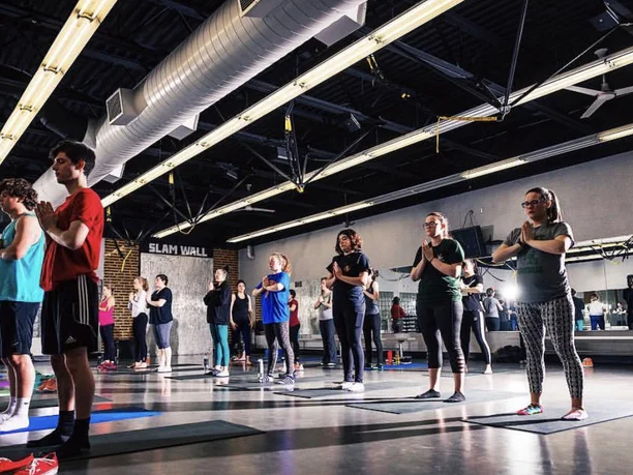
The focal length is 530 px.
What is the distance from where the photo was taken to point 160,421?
11.2 feet

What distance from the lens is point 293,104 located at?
23.1 ft

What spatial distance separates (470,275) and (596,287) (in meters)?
4.25

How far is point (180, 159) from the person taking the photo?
8.02 metres

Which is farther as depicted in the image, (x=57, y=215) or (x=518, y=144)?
(x=518, y=144)

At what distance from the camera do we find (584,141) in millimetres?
7814

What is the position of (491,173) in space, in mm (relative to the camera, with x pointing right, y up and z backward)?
(3306, 1211, -10218)

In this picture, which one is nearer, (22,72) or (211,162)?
(22,72)

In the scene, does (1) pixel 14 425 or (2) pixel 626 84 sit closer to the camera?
(1) pixel 14 425

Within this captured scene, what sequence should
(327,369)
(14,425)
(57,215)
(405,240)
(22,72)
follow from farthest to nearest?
(405,240)
(327,369)
(22,72)
(14,425)
(57,215)

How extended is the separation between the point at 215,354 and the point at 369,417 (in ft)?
12.5

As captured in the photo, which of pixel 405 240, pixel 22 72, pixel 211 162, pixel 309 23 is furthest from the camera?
pixel 405 240

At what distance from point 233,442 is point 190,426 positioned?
1.85 feet

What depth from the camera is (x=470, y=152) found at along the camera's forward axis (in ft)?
29.9

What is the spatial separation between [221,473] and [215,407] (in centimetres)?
203

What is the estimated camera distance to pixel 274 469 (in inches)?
85.7

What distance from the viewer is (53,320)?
2.38 meters

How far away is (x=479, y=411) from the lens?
12.2ft

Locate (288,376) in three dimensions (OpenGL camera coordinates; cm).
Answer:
(-32, -156, -595)

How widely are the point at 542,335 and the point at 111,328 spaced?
759 centimetres

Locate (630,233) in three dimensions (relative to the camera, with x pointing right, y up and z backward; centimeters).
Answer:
(485, 6, -846)

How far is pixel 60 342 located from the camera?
2312 millimetres

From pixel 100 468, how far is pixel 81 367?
437 mm
